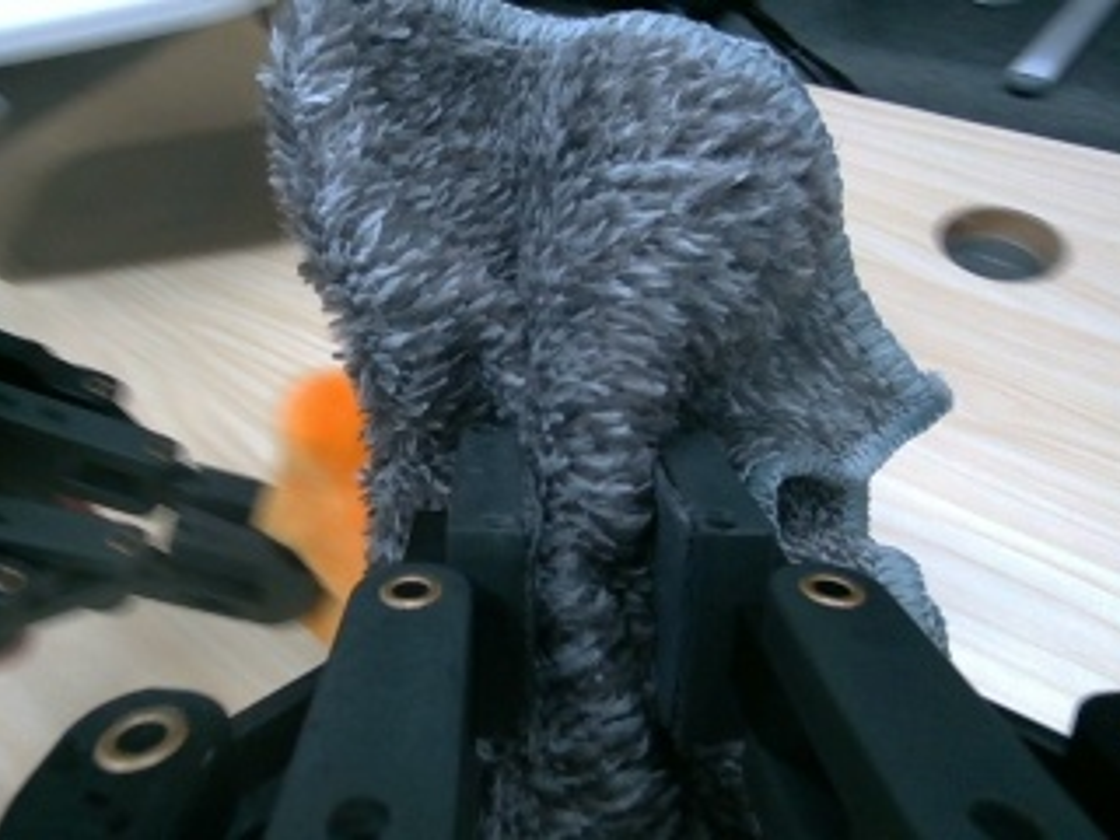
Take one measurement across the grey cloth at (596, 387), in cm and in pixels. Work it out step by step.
Real size ~ 7.0 cm
Edges: (372, 449), (875, 312)
Size in the image = sqrt((875 - 372)**2 + (449 - 312)**2) = 521 px
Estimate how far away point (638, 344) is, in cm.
8.7
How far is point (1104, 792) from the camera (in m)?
0.055
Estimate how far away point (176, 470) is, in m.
0.184
